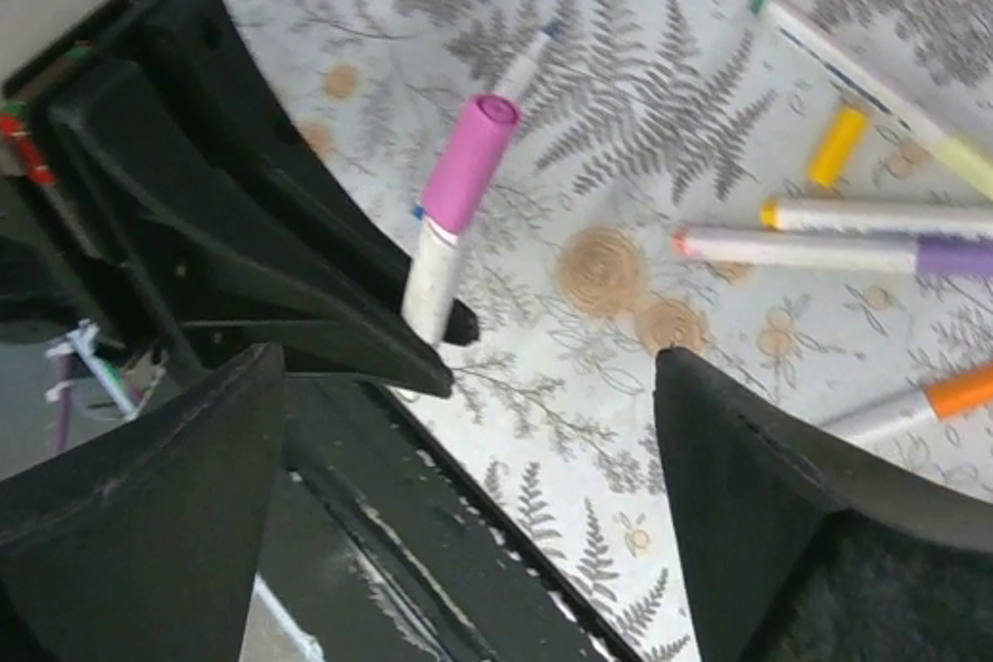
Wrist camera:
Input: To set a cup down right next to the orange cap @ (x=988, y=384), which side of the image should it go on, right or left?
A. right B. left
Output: A
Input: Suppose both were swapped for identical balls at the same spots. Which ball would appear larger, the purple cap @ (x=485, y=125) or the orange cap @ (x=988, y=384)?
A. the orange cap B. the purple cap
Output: B
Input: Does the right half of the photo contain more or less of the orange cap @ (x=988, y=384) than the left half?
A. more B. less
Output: A
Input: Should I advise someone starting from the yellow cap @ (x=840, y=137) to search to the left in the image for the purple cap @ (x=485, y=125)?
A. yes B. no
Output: A
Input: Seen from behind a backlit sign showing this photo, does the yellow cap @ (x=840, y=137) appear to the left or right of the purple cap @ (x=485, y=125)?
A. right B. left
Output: B
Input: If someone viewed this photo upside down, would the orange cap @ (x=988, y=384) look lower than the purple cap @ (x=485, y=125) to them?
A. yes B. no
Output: B
